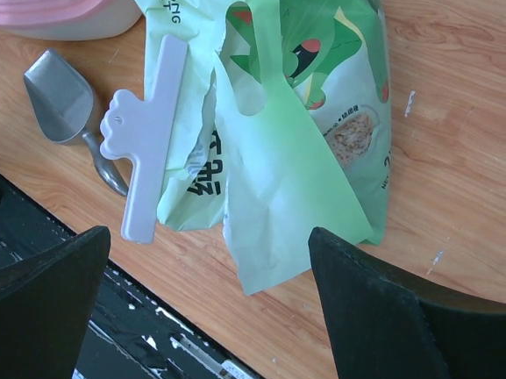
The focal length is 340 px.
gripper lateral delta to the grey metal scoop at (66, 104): Left 19 cm.
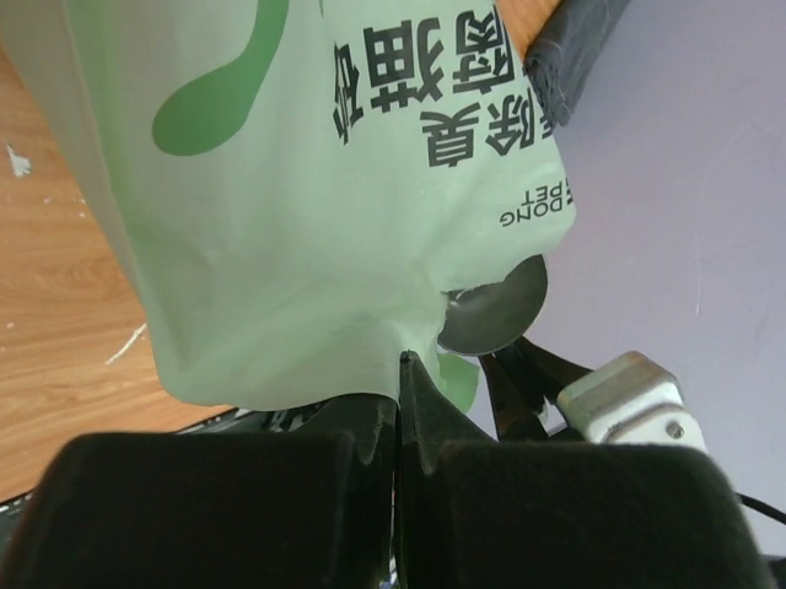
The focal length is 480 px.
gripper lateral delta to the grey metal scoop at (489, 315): Right 6 cm.
